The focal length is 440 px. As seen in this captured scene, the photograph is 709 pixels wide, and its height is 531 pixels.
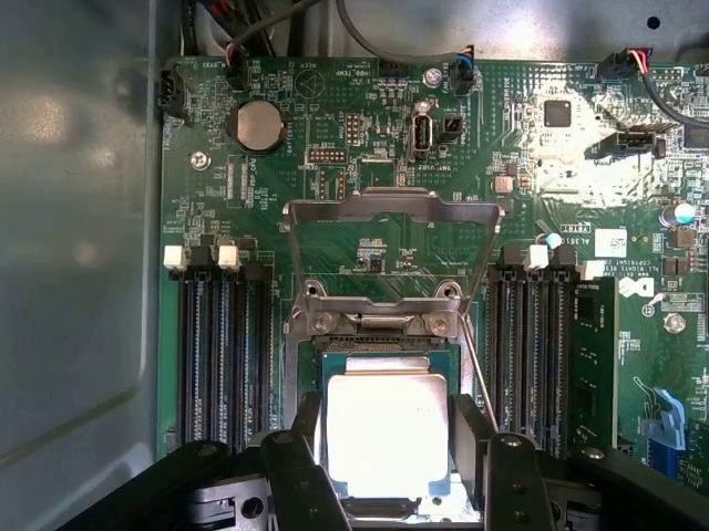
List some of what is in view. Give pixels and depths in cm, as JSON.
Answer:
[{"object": "socket", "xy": [382, 332], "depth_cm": 17.3}, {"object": "motherboard", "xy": [334, 144], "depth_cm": 18.0}]

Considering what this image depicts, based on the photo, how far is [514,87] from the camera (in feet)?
0.589

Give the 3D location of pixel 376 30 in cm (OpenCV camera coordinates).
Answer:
(1.0, -10.8, 19.4)

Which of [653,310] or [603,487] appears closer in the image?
[603,487]

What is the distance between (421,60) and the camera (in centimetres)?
17.6

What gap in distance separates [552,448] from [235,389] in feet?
0.428

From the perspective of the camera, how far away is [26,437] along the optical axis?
0.112 m

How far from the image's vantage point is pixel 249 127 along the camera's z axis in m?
0.175

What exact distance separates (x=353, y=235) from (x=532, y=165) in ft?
0.260

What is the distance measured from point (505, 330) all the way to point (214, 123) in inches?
5.79

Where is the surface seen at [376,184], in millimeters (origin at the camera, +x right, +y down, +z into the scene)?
(9, -36, 180)

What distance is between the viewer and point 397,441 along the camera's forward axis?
136mm

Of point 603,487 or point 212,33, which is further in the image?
point 212,33

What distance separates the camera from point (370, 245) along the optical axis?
17.9cm

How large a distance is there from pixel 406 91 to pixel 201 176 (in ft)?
0.302

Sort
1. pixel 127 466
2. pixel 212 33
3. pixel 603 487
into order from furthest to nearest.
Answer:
pixel 212 33 > pixel 127 466 > pixel 603 487

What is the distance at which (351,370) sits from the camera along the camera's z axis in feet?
0.479

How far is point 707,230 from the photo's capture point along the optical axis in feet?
0.586
